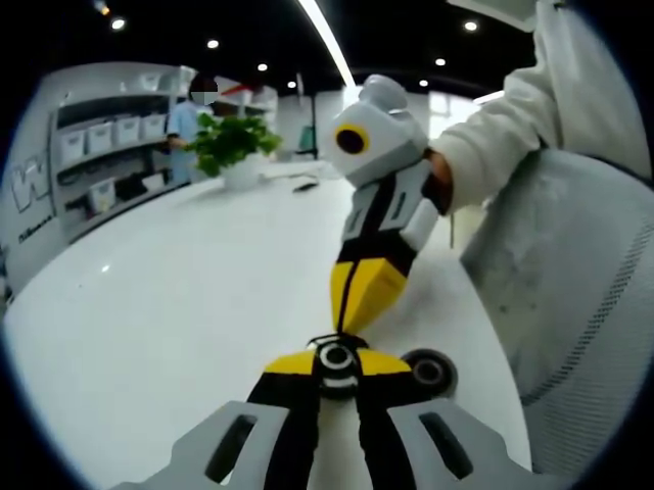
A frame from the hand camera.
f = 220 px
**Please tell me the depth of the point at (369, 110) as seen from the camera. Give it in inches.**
5

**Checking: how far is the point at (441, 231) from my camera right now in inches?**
14

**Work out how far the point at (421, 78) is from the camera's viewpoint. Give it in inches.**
125

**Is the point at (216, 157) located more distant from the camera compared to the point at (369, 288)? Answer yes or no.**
yes

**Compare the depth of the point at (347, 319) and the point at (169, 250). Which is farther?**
point at (169, 250)

